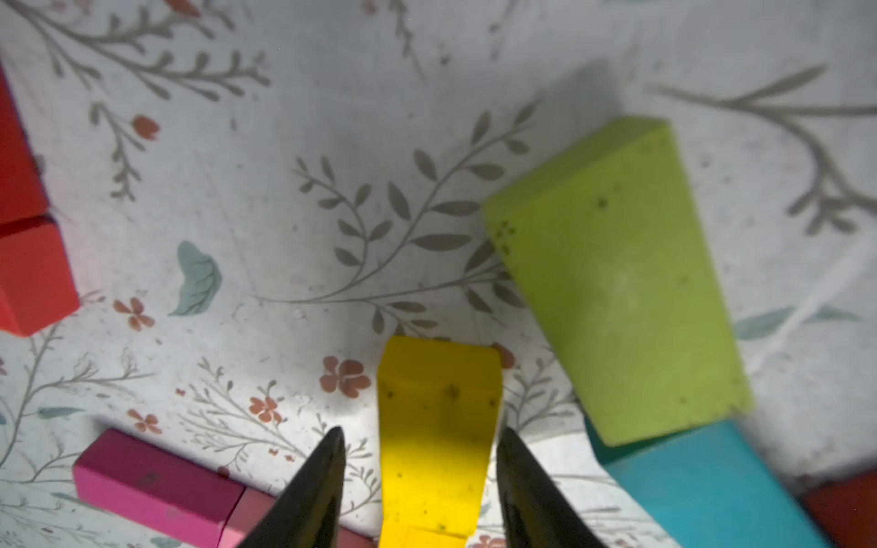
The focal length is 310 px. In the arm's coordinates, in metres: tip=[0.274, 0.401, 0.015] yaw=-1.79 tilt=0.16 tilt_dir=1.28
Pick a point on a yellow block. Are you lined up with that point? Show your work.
Yellow block: pixel (439, 416)
Spot straight below the gripper: (426, 443)
Gap right in the picture ≈ 0.004 m
Gap up in the picture ≈ 0.024 m
Picture right, in the arm's axes = (cos(yaw), sin(yaw)) = (cos(-1.79), sin(-1.79)) = (-0.217, -0.976)
Picture up, in the arm's axes = (-sin(yaw), cos(yaw)) = (0.976, -0.217)
Move = gap right * picture right + gap up * picture up = 0.004 * (-0.217, -0.976) + 0.024 * (0.976, -0.217) = (0.023, -0.009) m
Goal = tip + move = (0.274, 0.401) + (0.023, -0.009) = (0.297, 0.392) m
Length of the move = sqrt(0.023^2 + (-0.009)^2) = 0.025 m
Lined up (within 0.02 m)? 0.025 >= 0.02, so no
